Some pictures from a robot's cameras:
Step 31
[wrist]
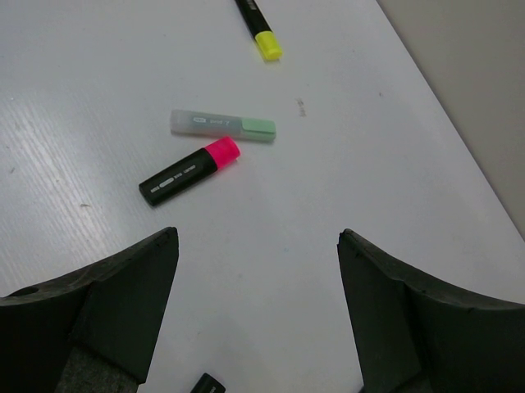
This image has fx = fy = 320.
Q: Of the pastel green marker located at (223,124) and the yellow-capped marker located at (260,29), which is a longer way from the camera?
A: the yellow-capped marker
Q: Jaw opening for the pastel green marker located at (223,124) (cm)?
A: 2.2 cm
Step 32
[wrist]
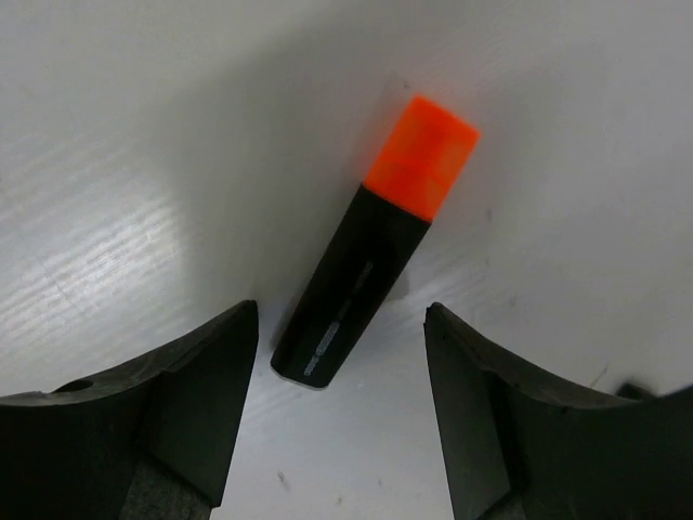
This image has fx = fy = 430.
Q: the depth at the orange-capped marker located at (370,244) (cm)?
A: 13.7 cm
